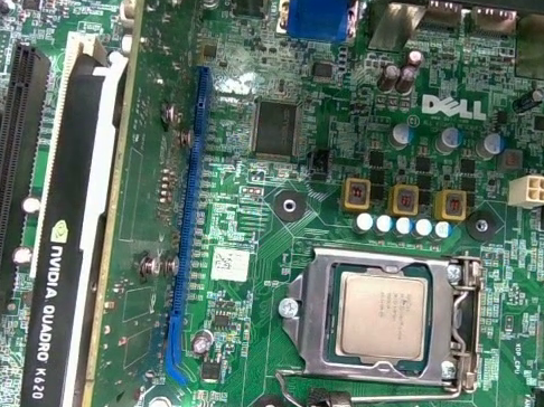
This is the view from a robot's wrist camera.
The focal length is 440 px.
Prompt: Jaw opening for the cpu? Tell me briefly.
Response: 1.3 inches

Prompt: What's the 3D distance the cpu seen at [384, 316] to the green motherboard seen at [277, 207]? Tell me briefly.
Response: It comes to 2.2 inches.

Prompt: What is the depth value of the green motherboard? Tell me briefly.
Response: Its depth is about 6.6 inches.

